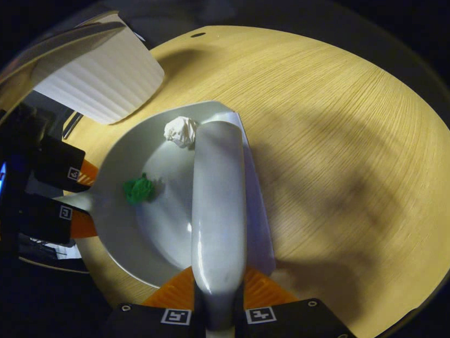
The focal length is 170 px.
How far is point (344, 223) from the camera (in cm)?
13.5
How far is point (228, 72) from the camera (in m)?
0.212
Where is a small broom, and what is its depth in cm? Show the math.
Location: (217, 207)
Edge pixels: (191, 251), (246, 251)
Apparent size = 246 - 191 = 55 px
Physical size ≈ 3.3 cm
Depth = focal length · physical size / apparent size = 170 · 3.3 / 55 = 10.2 cm
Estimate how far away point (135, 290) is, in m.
0.208
